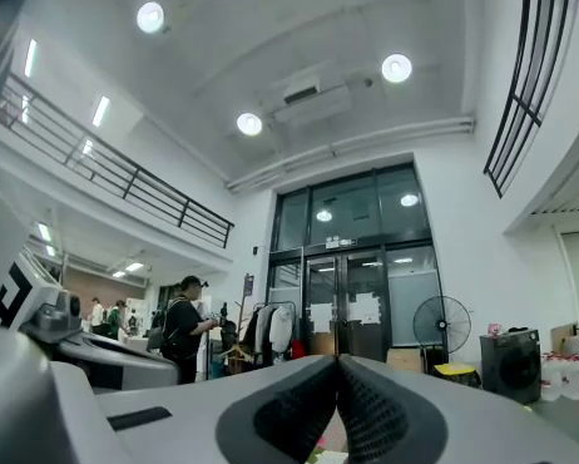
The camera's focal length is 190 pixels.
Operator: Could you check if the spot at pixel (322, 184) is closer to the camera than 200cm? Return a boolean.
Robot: False
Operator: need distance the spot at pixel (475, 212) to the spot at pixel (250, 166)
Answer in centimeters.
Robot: 642.8cm.
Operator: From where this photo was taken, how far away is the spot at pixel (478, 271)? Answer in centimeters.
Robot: 212.6cm.
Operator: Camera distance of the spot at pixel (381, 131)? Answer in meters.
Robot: 3.848m.
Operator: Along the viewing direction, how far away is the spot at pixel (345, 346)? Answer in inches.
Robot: 121.8in.
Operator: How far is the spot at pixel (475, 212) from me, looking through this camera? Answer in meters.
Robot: 2.506m.
